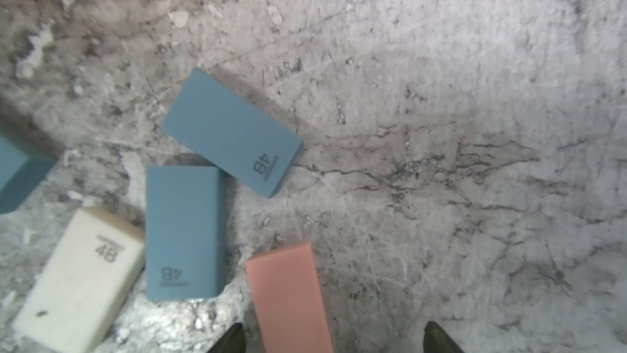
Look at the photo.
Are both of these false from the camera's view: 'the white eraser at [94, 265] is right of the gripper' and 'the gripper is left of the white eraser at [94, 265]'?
yes

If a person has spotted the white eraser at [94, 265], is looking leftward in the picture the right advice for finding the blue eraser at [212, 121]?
no

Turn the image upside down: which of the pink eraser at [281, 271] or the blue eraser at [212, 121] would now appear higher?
the pink eraser

